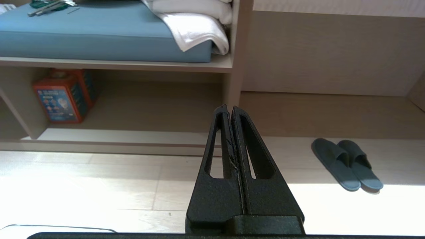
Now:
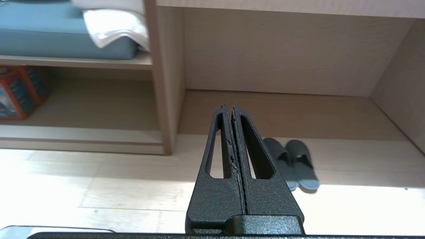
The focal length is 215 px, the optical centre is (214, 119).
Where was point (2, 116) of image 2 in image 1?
[60, 120]
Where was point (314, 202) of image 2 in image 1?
[379, 202]
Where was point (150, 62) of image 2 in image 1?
[231, 65]
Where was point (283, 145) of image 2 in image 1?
[337, 145]
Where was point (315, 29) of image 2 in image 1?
[361, 31]
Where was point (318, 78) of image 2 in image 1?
[358, 79]
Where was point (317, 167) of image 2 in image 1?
[374, 167]
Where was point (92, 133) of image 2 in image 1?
[151, 136]
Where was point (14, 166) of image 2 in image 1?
[77, 170]
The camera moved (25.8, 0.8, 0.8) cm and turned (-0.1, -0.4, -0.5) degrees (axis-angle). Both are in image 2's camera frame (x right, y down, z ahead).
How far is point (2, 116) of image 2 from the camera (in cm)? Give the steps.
Match in image 1: (60, 120)
Lens distortion: small
With the camera's turn undone = (60, 120) rotated by (0.1, 0.4, 0.5) degrees = (62, 118)
Parallax in x = 62 - 2 = 60 px
Pixels from centre = 62 - 214 = -152 px
Depth = (focal length * move right - pixels from centre * move ahead) / parallax = (215 * 25.8 - (-152) * 0.8) / 60 = (5547 - (-121.6)) / 60 = 5668.6 / 60 = 94.5 cm
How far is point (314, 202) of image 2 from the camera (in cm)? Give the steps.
Match in image 1: (379, 202)
Lens distortion: small
With the camera's turn undone = (379, 202) rotated by (0.1, 0.4, 0.5) degrees = (381, 203)
Parallax in x = 381 - 314 = 67 px
Pixels from centre = 381 - 214 = 167 px
Depth = (focal length * move right - pixels from centre * move ahead) / parallax = (215 * 25.8 - 167 * 0.8) / 67 = (5547 - 133.6) / 67 = 5413.4 / 67 = 80.8 cm
